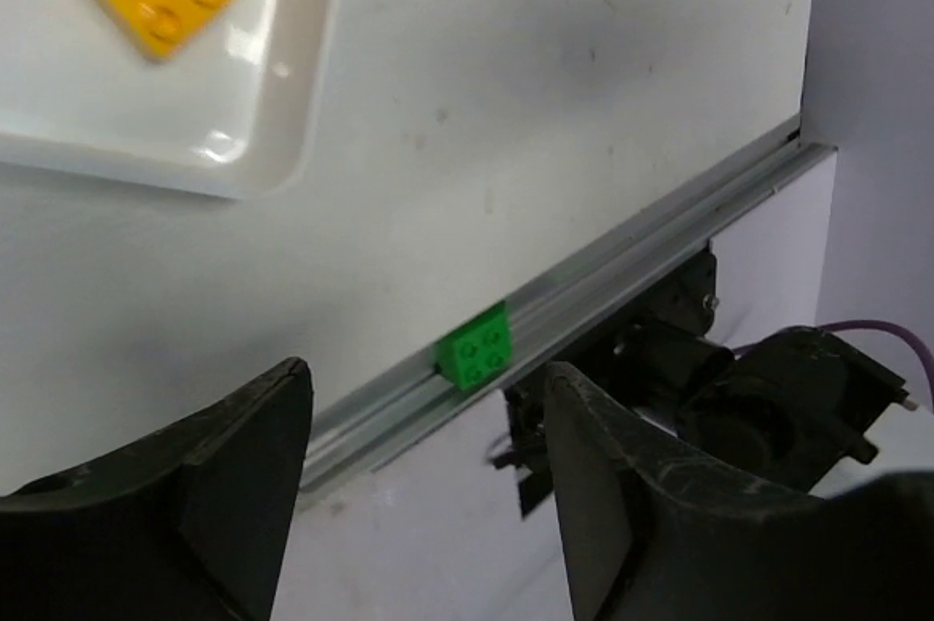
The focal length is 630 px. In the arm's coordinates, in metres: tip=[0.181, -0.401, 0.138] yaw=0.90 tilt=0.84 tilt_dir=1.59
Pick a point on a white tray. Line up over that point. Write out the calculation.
White tray: at (51, 86)
Spot straight below the gripper: (224, 253)
Offset right in the image ≈ -0.045 m
Offset up in the image ≈ 0.061 m
Image right, in the arm's axes = (cos(yaw), sin(yaw)) = (cos(0.90), sin(0.90)) = (0.622, 0.783)
Image up, in the arm's axes = (-sin(yaw), cos(yaw)) = (-0.783, 0.622)
Move = offset right × image right + offset up × image up = -0.045 × (0.622, 0.783) + 0.061 × (-0.783, 0.622) = (-0.076, 0.003) m
Target = tip + move = (0.181, -0.401) + (-0.076, 0.003) = (0.105, -0.398) m
Length of the move = √((-0.076)² + 0.003²) = 0.076 m
Lined up before the move (within 0.02 m)? 0.076 ≥ 0.02, so no
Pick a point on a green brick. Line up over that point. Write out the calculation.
Green brick: at (472, 354)
Spot straight below the gripper: (224, 253)
Offset right in the image ≈ 0.124 m
Offset up in the image ≈ -0.082 m
Image right, in the arm's axes = (cos(yaw), sin(yaw)) = (cos(0.90), sin(0.90)) = (0.622, 0.783)
Image up, in the arm's axes = (-sin(yaw), cos(yaw)) = (-0.783, 0.622)
Move = offset right × image right + offset up × image up = 0.124 × (0.622, 0.783) + (-0.082) × (-0.783, 0.622) = (0.141, 0.046) m
Target = tip + move = (0.181, -0.401) + (0.141, 0.046) = (0.322, -0.355) m
Length of the move = √(0.141² + 0.046²) = 0.148 m
Lined up before the move (within 0.02 m)? 0.148 ≥ 0.02, so no
